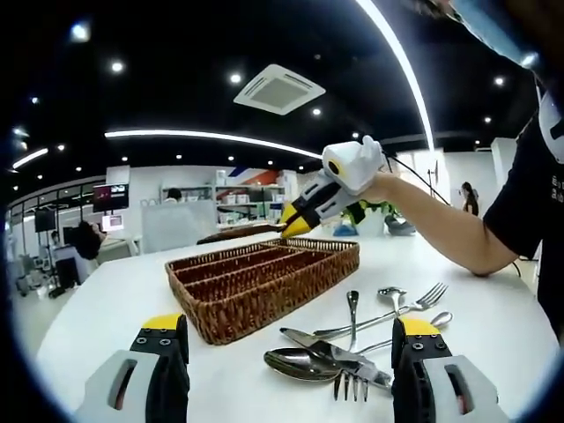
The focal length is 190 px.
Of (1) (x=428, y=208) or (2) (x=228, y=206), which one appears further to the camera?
(2) (x=228, y=206)

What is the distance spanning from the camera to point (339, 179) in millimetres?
264

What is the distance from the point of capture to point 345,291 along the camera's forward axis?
11.01 inches

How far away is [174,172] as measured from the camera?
419.3 cm

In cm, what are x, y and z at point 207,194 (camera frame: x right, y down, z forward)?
(-240.6, -97.4, 480.5)

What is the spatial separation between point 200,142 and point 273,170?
248.8 centimetres

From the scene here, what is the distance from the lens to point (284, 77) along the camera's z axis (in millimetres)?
1682

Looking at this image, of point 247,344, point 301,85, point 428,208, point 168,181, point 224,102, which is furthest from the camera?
point 168,181

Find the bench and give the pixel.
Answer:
(115, 300)

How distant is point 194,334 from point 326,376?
6.20 inches

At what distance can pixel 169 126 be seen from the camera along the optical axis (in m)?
2.549

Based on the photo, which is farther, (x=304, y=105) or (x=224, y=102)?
(x=304, y=105)

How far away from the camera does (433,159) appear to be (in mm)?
3458

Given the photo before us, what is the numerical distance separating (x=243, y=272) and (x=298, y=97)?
2.668m

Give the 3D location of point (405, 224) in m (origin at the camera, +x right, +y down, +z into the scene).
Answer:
(0.492, -0.020, 0.706)

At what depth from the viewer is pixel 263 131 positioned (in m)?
3.566

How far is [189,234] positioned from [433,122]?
4.556 meters

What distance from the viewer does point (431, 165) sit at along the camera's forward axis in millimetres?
3508
